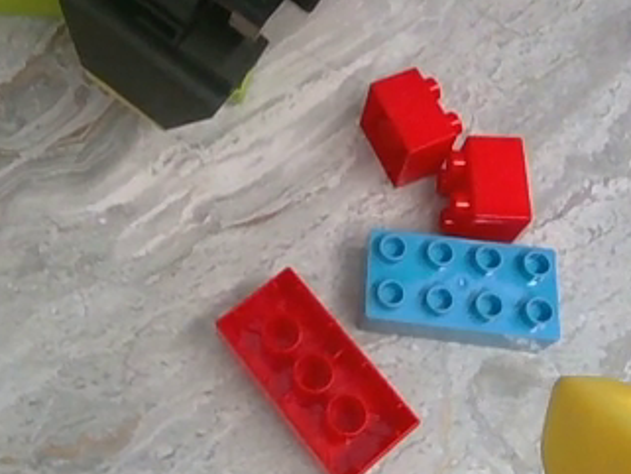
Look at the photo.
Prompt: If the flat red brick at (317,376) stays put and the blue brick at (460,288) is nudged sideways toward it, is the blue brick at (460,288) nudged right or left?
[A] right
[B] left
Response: B

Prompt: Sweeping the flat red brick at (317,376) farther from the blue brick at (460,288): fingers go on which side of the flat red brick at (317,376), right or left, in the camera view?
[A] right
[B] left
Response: A

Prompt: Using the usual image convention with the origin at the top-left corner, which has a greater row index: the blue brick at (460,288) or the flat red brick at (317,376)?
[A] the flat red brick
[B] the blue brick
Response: A

